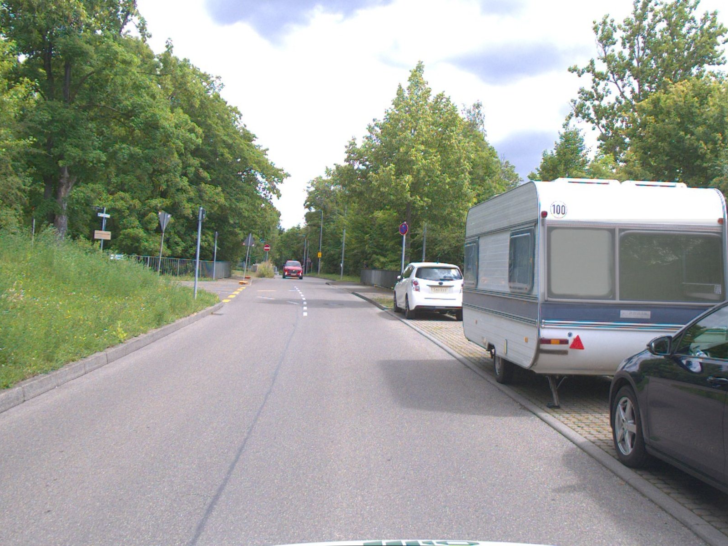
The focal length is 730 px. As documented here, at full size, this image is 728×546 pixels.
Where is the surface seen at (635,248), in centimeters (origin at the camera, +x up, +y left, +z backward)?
(26, -297, -797)

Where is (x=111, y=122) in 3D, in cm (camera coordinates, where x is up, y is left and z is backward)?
(540, 950, -2790)

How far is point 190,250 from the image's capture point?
4749cm

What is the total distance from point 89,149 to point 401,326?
1357 cm

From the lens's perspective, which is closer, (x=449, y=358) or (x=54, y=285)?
(x=449, y=358)

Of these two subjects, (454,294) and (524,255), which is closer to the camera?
(524,255)

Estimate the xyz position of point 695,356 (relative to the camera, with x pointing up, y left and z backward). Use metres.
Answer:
(-0.54, -2.25, -4.92)

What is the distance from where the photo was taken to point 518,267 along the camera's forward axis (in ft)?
29.6

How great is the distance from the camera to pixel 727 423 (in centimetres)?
434

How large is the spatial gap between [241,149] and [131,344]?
36.2 metres

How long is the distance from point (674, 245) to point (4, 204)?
20.8 metres

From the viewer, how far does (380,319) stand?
21.5 metres

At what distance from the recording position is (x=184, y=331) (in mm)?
16395

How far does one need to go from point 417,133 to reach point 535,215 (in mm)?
18972

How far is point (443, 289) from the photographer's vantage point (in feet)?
69.8

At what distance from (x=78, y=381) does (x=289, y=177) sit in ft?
155

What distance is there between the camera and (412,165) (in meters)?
26.6

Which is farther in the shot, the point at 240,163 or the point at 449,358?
the point at 240,163

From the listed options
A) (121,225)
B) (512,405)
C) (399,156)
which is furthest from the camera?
(121,225)

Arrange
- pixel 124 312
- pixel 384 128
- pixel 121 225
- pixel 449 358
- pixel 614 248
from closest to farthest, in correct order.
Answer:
pixel 614 248 → pixel 449 358 → pixel 124 312 → pixel 384 128 → pixel 121 225

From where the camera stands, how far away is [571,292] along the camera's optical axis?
25.5ft

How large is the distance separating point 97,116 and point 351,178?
9393 mm

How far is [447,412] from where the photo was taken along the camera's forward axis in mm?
8142
